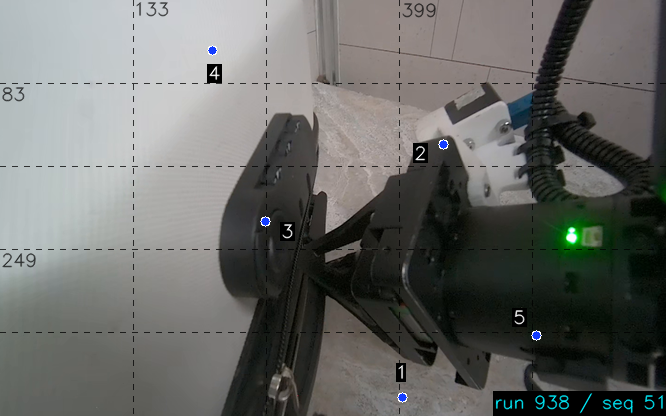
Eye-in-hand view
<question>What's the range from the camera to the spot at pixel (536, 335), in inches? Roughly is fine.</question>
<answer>It's roughly 4in from the lens.</answer>
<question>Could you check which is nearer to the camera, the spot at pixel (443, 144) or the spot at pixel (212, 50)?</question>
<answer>The spot at pixel (212, 50) is closer to the camera.</answer>
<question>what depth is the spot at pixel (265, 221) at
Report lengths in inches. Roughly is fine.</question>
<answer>Maybe 3in.</answer>
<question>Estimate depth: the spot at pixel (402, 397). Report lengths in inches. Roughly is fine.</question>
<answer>Maybe 8in.</answer>
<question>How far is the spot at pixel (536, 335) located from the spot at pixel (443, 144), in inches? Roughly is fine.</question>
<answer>It comes to 3in.</answer>
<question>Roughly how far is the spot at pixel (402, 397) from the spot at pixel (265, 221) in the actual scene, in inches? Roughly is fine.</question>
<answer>Straight line: 7in.</answer>
